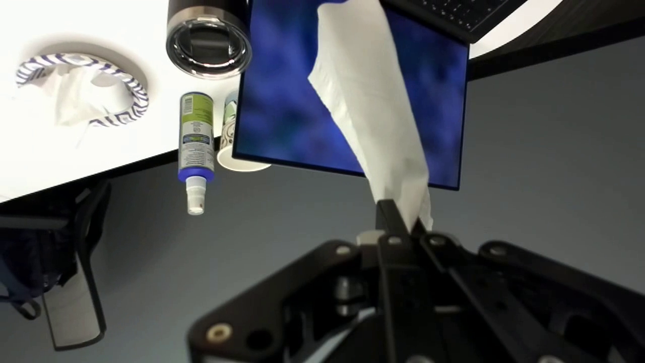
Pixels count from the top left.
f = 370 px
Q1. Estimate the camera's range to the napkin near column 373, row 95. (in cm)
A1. Roughly 17.4 centimetres

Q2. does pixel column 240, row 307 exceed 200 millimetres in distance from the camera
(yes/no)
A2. No

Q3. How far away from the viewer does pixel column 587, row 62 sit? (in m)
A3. Roughly 2.130 metres

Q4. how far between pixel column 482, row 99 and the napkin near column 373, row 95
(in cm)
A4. Roughly 221.1 centimetres

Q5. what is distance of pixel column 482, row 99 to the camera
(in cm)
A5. Roughly 214.9 centimetres

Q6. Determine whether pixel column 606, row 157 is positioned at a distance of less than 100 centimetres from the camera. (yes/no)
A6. No

